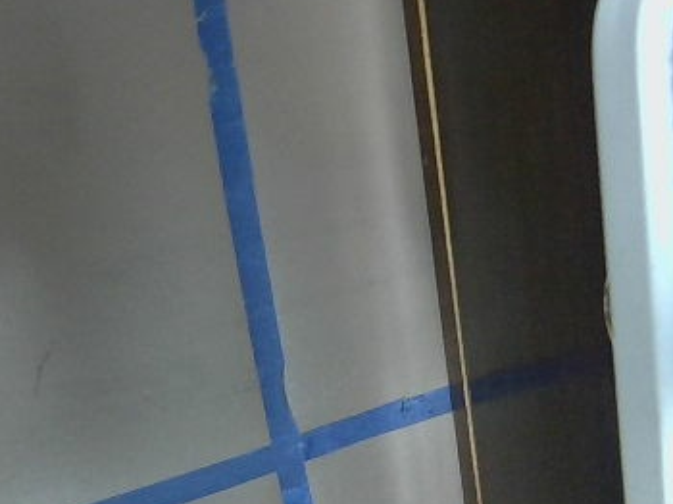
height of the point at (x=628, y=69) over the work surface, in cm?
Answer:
Approx. 15.3 centimeters
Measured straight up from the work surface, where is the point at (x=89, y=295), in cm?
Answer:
Approx. 0.0 centimeters
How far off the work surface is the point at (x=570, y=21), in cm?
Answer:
Approx. 9.6 centimeters
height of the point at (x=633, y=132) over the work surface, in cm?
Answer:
Approx. 15.3 centimeters
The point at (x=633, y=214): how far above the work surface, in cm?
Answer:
Approx. 15.0 centimeters
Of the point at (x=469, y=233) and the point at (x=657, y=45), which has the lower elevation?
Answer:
The point at (x=469, y=233)
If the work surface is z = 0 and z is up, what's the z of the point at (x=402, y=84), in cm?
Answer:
Approx. 0.0 centimeters
